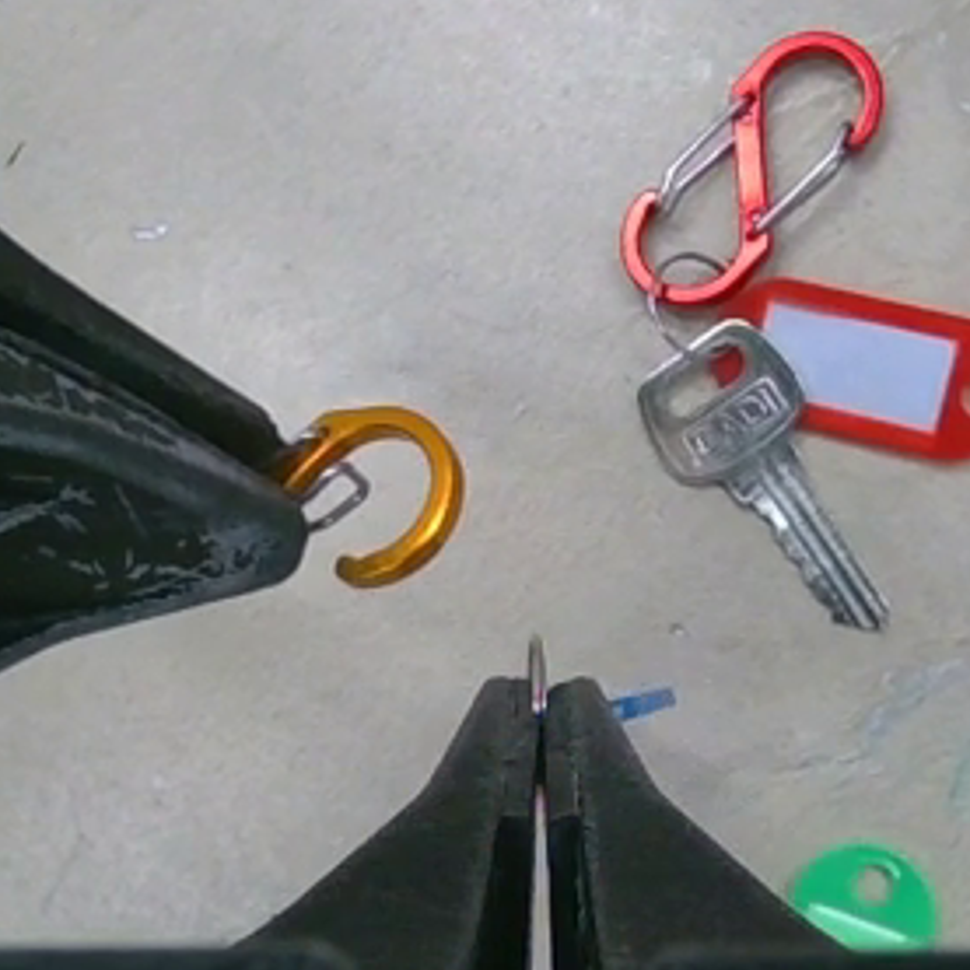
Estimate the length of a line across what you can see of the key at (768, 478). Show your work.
Physical span ≈ 5.3 cm
Endpoints: (681, 348), (867, 627)
Span in pixels = √((867 - 681)² + (627 - 348)²) = 335 px
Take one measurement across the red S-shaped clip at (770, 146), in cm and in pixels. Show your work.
Physical span ≈ 5.1 cm
Endpoints: (645, 290), (858, 47)
Span in pixels = √((858 - 645)² + (290 - 47)²) = 323 px
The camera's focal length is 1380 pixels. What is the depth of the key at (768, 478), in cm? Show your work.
Depth = focal length · physical span / span in pixels = 1380 · 5.3 / 335 = 21.8 cm
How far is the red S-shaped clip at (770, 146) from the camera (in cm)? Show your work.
Depth = focal length · physical span / span in pixels = 1380 · 5.1 / 323 = 21.8 cm
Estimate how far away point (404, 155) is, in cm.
23.5
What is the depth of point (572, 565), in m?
0.224
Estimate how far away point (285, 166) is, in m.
0.239
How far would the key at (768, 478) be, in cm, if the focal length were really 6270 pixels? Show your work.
Depth = focal length · physical span / span in pixels = 6270 · 5.3 / 335 = 99.2 cm
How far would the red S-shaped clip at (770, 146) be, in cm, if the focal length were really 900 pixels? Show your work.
Depth = focal length · physical span / span in pixels = 900 · 5.1 / 323 = 14.2 cm
